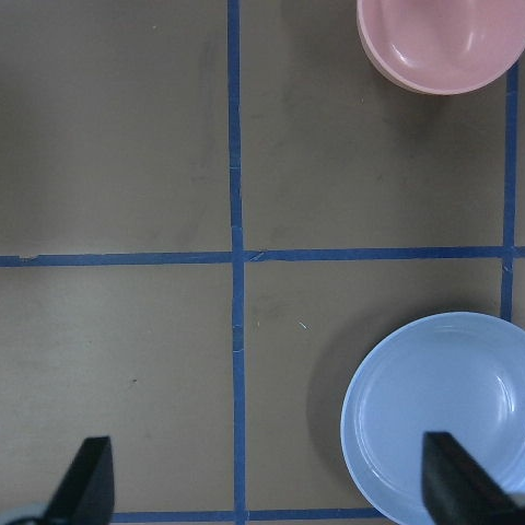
What's the lateral misalignment of the blue plate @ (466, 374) relative to the jaws? A rough figure will do. Tell me briefly.
Answer:
Just about 20 cm right.
Give the depth of the blue plate relative to the camera. A rough figure will do. Tell me briefly.
Answer:
About 45 cm from the camera.
